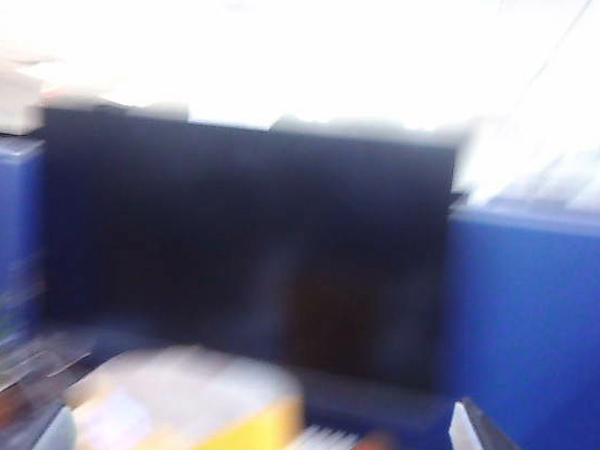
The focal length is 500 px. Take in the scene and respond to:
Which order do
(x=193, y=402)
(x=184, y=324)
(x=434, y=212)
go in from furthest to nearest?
(x=184, y=324), (x=434, y=212), (x=193, y=402)

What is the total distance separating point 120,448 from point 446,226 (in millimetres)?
407

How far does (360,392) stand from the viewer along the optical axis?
641mm

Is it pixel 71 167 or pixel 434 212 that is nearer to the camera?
pixel 434 212

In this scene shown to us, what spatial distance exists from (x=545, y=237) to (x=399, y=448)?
356 mm

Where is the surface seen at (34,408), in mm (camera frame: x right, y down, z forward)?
(-413, 286, 794)

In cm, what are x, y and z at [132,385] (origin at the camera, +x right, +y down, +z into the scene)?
(-14.4, 13.8, 43.6)

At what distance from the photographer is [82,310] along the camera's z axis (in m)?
0.761

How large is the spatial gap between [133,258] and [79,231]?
95mm

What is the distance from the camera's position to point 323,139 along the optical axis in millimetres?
621

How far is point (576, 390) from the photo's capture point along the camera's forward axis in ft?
2.155

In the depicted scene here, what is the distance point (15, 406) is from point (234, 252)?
17.00 inches

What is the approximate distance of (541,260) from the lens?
652mm

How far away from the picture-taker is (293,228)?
647 millimetres

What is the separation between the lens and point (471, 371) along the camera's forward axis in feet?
2.280

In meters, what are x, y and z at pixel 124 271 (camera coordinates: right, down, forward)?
(-0.254, 0.067, 0.732)

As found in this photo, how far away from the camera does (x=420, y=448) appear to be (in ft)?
2.319

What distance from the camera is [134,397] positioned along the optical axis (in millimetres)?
430

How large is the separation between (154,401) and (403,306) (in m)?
0.311

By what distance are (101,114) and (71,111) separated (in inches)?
1.95

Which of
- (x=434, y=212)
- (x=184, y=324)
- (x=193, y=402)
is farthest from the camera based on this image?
(x=184, y=324)
